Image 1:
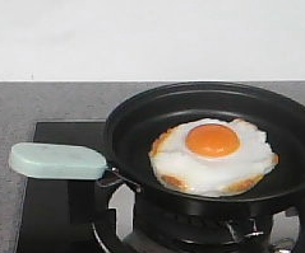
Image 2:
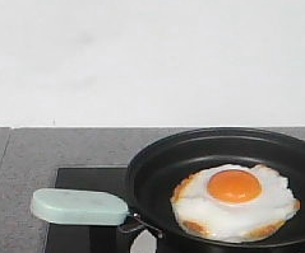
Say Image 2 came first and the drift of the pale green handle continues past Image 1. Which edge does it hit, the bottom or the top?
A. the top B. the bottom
A. the top
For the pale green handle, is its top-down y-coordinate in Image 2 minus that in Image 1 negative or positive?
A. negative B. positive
B. positive
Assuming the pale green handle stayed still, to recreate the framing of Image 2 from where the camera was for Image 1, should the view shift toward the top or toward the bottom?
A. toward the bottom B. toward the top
B. toward the top
